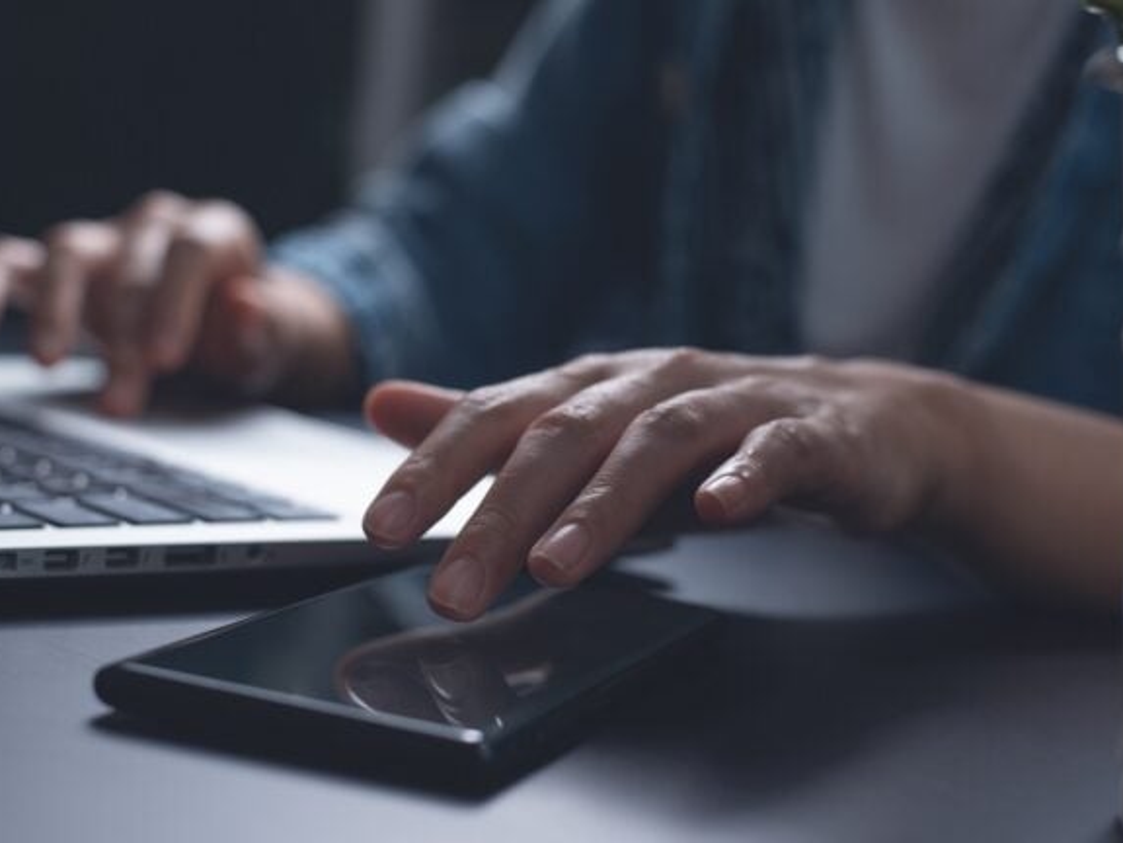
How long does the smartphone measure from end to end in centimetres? Roughly 13.6 cm.
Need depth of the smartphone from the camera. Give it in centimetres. Roughly 50.7 cm.
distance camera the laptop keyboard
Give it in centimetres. Roughly 65.4 cm.
